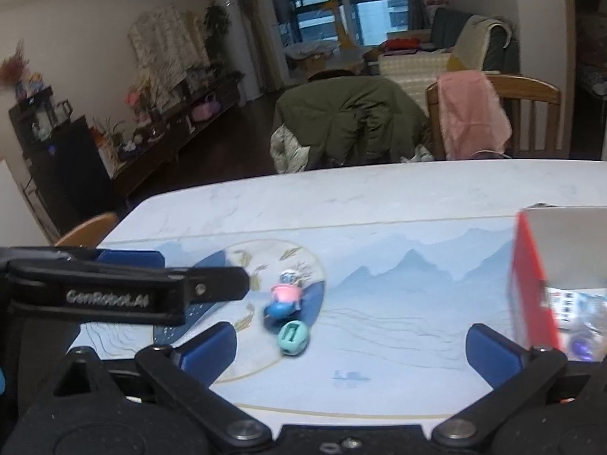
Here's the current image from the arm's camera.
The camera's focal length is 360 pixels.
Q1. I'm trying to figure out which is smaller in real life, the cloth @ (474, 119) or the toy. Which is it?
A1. toy

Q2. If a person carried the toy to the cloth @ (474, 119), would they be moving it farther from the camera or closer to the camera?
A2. farther

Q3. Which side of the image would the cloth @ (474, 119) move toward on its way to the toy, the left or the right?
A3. left

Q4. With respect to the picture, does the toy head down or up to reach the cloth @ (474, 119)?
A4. up

